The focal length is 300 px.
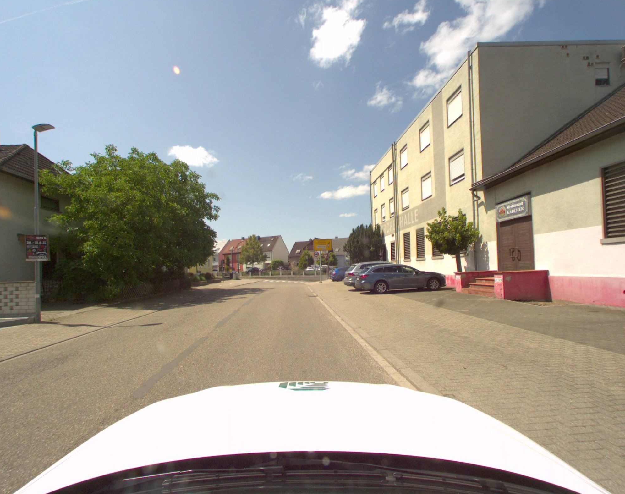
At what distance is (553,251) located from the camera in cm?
1097

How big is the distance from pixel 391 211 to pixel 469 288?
15.3 metres

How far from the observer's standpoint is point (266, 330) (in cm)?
737

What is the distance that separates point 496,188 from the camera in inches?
548

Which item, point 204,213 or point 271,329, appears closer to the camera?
point 271,329

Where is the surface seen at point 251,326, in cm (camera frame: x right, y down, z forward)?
(-167, 211, 806)

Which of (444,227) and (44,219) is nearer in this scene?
(444,227)

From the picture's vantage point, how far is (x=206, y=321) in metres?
8.82

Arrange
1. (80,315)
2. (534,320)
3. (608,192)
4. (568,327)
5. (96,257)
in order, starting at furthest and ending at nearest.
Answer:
(96,257) → (80,315) → (608,192) → (534,320) → (568,327)

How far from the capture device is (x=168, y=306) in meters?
14.2

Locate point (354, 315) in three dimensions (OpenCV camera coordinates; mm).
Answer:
(1264, 2075, 9295)

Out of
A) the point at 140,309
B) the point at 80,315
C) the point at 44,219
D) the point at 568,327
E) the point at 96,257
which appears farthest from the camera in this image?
the point at 44,219

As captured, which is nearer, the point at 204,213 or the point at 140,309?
the point at 140,309

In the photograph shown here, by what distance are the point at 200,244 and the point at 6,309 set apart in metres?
12.3

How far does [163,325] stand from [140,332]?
2.78 ft

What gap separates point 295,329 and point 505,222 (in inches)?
429

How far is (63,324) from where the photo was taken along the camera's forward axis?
9372mm

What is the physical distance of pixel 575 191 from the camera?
10208 millimetres

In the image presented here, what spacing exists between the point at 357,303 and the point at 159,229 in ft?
38.9

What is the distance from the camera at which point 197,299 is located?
17.3m

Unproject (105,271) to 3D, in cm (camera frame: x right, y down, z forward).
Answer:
(-1036, 122, 1470)

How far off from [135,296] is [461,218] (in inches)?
724

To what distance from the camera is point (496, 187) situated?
13.9 m
